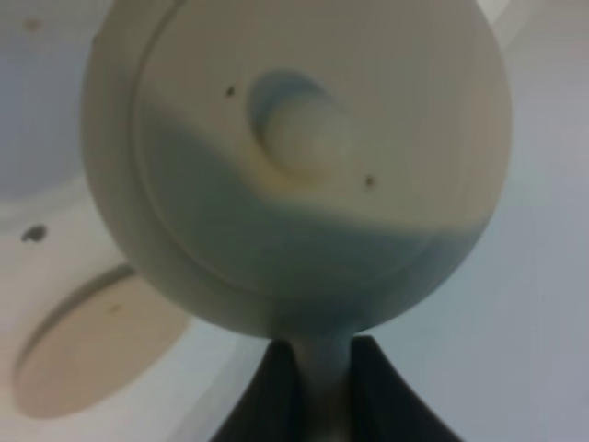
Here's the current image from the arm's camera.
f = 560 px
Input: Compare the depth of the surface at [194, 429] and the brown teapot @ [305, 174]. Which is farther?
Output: The more distant is the surface at [194, 429].
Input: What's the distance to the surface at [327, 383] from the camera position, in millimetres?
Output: I'd say 105 mm.
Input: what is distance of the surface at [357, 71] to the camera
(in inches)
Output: 5.8 in.
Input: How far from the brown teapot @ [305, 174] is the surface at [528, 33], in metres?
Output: Just about 0.403 m.
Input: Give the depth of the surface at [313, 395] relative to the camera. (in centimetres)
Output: It's 10.4 cm away.
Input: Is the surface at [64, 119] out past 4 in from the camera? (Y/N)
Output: Y
